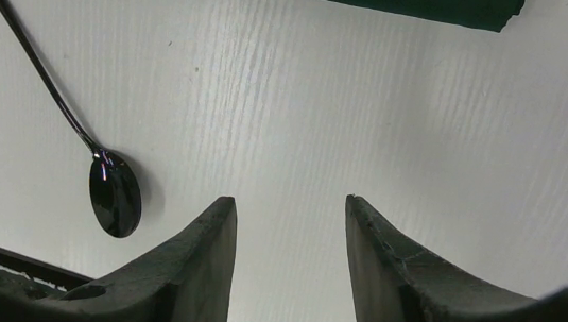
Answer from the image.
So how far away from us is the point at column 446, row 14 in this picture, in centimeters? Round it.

21 centimeters.

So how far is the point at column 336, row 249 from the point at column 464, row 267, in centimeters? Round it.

7 centimeters.

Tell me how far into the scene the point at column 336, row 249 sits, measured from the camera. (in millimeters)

272 millimeters.

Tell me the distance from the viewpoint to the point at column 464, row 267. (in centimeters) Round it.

25 centimeters.

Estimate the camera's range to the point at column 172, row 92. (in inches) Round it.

11 inches.

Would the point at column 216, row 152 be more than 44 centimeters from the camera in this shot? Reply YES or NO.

NO.

